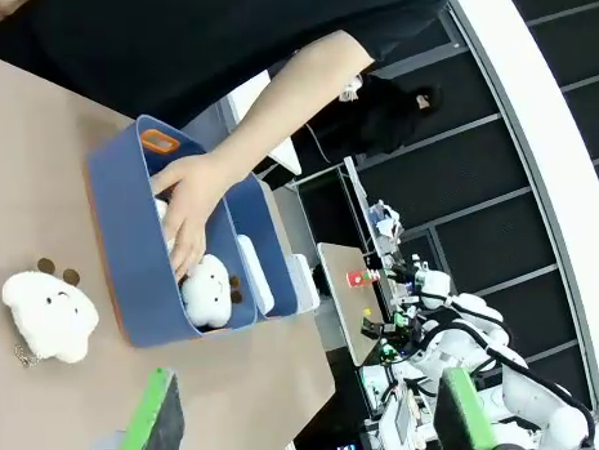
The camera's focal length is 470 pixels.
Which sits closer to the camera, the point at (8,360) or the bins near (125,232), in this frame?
The point at (8,360)
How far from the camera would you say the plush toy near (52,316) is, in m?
0.361 meters
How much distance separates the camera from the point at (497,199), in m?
4.671 meters
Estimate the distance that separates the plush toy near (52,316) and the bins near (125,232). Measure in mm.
160 millimeters
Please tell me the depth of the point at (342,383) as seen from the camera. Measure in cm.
228.1 centimeters
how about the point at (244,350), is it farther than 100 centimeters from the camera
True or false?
False
